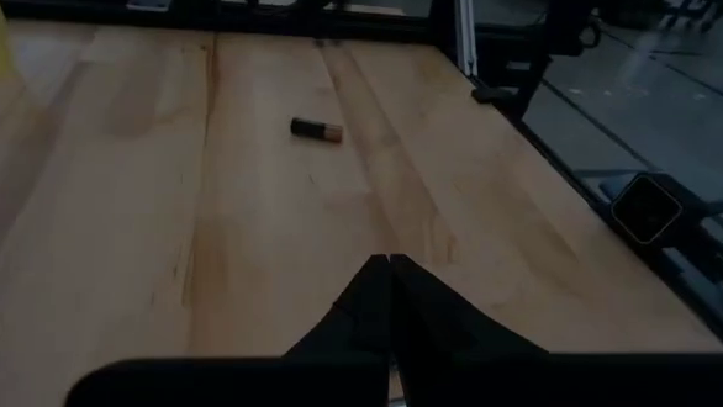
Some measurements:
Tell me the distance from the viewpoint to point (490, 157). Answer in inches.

15.7 in

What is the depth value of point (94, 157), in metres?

0.309 m

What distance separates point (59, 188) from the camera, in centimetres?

27.9 cm

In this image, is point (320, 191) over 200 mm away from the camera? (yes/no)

yes

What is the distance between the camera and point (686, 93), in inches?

121.6 in

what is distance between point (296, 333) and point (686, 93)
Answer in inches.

155.1 in

